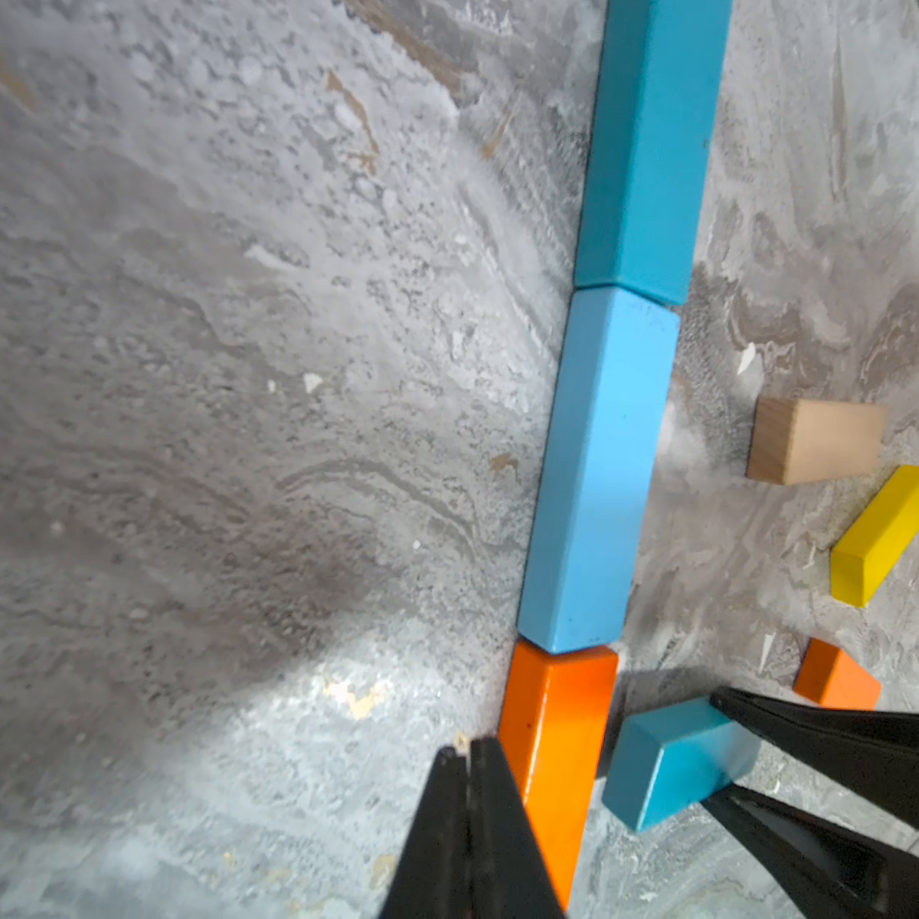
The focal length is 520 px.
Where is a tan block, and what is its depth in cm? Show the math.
Pixel: (817, 442)
Endpoints: (814, 481), (820, 401)
Span in the image = √((820 − 814)² + (481 − 401)²) = 80 px
Physical span ≈ 2.8 cm
Depth = focal length × physical span / span in the image = 520 × 2.8 / 80 = 18.2 cm
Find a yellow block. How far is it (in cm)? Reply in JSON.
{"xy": [874, 544], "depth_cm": 25.3}
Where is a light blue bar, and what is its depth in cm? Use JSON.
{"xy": [618, 355], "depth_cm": 12.5}
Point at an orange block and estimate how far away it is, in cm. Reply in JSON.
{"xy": [557, 697], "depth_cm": 13.2}
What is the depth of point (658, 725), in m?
0.17
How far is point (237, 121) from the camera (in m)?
0.08
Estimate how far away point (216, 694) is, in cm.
9.8
